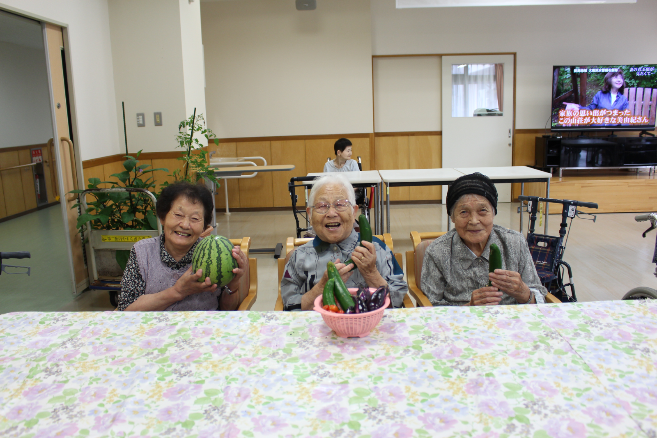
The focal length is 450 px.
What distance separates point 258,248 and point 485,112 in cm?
407

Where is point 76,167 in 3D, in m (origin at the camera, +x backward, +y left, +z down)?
(-3.55, 1.97, -0.40)

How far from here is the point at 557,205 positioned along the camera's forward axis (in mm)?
6016

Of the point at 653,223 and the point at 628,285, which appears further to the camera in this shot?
the point at 628,285

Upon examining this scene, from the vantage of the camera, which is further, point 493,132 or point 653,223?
point 493,132

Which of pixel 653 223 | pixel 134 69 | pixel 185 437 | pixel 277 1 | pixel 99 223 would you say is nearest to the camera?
pixel 185 437

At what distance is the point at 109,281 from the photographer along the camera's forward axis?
3246mm

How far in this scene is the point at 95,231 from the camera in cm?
321

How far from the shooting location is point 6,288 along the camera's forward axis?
3.49 meters

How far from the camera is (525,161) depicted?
6812 millimetres

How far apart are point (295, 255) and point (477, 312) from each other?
0.75 metres

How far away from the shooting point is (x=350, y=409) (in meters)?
0.89

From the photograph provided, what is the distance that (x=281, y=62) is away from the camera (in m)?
6.54

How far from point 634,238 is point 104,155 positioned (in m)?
5.30

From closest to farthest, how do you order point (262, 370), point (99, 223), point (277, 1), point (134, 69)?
point (262, 370) → point (99, 223) → point (134, 69) → point (277, 1)

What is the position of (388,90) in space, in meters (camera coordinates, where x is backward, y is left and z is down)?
(-6.68, -0.89, -1.89)

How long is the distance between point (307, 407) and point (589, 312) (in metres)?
0.87

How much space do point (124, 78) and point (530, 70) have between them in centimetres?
541

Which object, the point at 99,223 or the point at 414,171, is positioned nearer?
the point at 99,223

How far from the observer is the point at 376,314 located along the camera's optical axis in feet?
3.69

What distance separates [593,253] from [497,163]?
2792 mm

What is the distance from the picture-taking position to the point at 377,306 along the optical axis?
1.16 meters

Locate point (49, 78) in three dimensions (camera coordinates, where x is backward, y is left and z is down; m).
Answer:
(-3.28, 2.02, -1.02)
